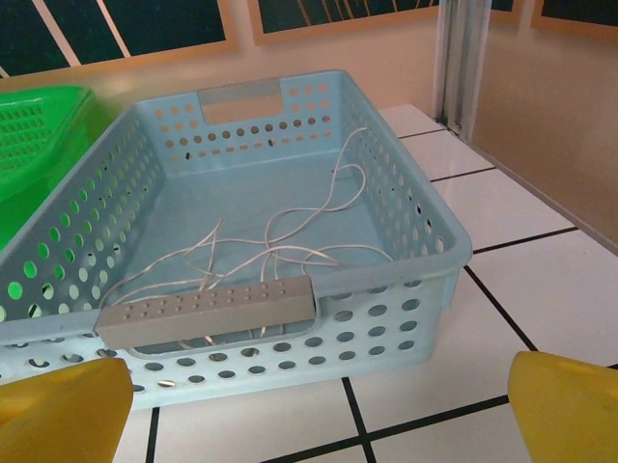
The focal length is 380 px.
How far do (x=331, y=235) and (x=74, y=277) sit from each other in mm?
171

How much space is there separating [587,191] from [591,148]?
0.120ft

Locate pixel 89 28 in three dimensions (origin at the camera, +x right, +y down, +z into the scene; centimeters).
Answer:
(-22.8, -21.5, 39.2)

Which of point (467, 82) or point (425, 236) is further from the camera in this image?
point (467, 82)

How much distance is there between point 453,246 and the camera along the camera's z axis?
147 mm

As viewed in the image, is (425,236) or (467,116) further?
(467,116)

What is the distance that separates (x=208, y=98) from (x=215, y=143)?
0.04 metres

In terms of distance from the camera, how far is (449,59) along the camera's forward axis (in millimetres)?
464

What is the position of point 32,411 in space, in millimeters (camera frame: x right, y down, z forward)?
(-49, 31, 67)

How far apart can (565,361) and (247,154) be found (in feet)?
1.16

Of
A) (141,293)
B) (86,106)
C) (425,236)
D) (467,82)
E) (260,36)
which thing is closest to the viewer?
(425,236)

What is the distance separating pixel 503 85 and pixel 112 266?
0.43 m

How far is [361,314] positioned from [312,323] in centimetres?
2.1

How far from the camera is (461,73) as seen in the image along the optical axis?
46.2cm

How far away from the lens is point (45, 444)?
0.219 ft

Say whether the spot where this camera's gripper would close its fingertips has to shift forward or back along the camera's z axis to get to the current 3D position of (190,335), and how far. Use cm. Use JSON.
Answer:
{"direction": "forward", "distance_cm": 5.0}

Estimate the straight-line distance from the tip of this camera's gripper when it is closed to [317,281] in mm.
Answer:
50

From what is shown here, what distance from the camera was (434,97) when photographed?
502mm

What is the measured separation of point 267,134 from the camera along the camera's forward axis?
1.276 feet

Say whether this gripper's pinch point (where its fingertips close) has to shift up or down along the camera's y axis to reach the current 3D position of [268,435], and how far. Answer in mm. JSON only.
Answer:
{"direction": "down", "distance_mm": 61}

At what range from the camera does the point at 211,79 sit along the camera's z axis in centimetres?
44.0

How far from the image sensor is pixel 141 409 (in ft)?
0.65

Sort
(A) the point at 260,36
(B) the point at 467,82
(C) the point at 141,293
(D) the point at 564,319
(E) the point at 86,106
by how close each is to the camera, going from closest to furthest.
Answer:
(D) the point at 564,319
(C) the point at 141,293
(E) the point at 86,106
(A) the point at 260,36
(B) the point at 467,82

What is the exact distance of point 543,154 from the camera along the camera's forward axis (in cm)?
37.0

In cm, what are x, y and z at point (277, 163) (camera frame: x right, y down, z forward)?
(-3.2, -7.4, 39.5)

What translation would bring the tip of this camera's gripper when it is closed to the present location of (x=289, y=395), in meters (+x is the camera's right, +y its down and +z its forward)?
(-0.012, 0.048, 0.102)

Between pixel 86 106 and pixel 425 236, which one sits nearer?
pixel 425 236
